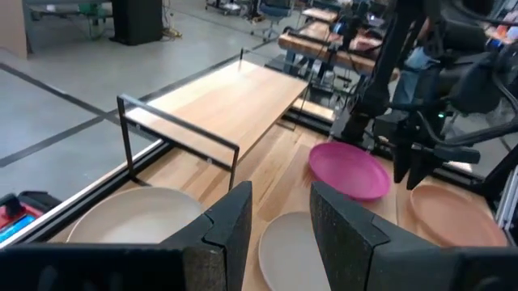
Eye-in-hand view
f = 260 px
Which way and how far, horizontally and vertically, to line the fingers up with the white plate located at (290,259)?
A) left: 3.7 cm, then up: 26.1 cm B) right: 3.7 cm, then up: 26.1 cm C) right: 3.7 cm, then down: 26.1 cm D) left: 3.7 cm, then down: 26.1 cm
C)
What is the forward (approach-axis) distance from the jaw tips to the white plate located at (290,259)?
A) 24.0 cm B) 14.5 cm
A)
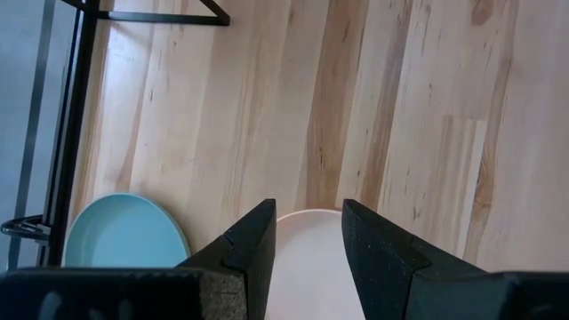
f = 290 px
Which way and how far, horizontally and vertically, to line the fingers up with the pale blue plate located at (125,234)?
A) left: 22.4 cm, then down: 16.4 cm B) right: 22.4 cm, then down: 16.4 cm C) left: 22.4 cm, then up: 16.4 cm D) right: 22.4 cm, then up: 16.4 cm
A)
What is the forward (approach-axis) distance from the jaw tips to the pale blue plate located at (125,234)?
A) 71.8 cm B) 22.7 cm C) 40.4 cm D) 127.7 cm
B)
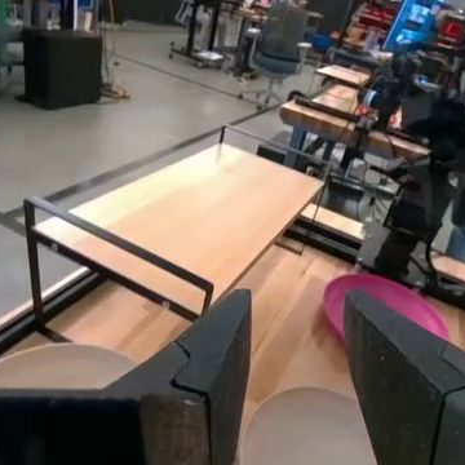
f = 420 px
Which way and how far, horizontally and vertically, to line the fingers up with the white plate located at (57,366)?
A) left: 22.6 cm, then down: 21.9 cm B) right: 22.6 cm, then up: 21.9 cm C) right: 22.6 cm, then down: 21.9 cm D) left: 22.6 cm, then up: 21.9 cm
A)
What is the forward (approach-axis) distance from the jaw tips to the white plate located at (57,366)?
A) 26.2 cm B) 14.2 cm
A)
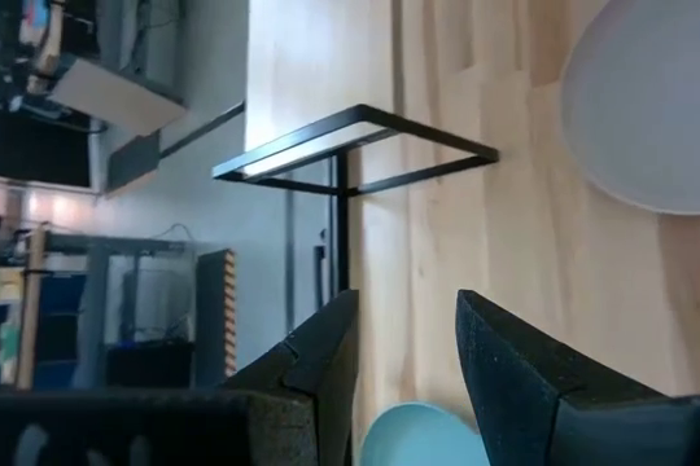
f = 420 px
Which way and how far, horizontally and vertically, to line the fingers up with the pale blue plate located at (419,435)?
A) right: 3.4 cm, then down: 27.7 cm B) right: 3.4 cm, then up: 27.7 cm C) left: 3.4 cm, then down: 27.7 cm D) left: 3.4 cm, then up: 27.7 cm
A)
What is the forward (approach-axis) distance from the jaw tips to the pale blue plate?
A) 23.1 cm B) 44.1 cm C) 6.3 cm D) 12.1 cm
A)
